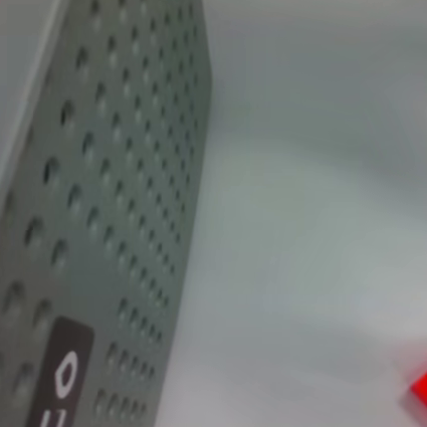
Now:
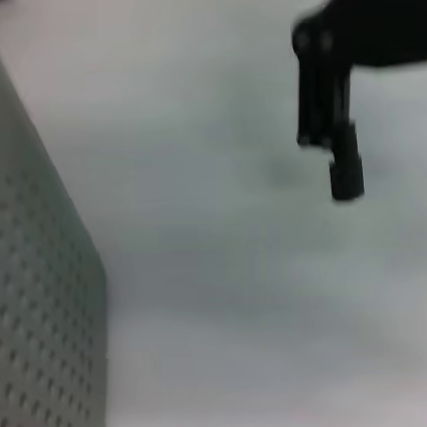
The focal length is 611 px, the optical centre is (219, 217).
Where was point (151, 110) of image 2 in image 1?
out of view
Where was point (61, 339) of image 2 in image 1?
[167, 129]
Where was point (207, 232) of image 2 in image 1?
[347, 49]
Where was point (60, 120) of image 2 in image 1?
out of view
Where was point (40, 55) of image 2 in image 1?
out of view
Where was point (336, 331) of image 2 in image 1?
out of view
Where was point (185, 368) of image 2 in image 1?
[294, 212]
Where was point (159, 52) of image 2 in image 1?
out of view
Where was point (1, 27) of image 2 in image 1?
out of view
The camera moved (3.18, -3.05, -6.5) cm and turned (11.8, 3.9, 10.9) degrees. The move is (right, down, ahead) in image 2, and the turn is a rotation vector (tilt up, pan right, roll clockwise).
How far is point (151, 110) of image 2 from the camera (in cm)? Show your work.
In image 1: out of view, so can't triangulate
Depth: about 37.6 cm
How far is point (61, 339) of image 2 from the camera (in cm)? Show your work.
In image 1: (167, 129)
Lens distortion: small
Without the rotation = (167, 129) rotated by (-11.8, -3.9, -10.9) degrees = (122, 270)
Disparity in y = 270 - 339 = -69 px
Pixels from centre = 270 - 217 = 53 px
Depth = (focal length * move down - pixels from centre * move ahead) / disparity = (611 * (-3.05) - 53 * (-6.5)) / (-69) = (-1863.55 - (-344.5)) / (-69) = -1519.05 / (-69) = 22.0 cm
